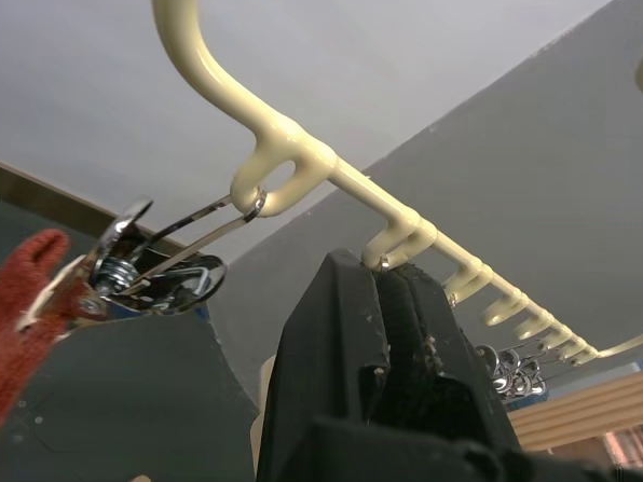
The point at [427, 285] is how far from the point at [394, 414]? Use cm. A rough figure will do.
3 cm.
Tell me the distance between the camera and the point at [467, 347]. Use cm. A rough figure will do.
7 cm.
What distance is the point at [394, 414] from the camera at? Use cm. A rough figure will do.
7 cm.
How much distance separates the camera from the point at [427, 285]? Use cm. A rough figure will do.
8 cm.
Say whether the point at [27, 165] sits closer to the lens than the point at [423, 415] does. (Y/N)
N.
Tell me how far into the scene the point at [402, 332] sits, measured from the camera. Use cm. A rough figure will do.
7 cm.
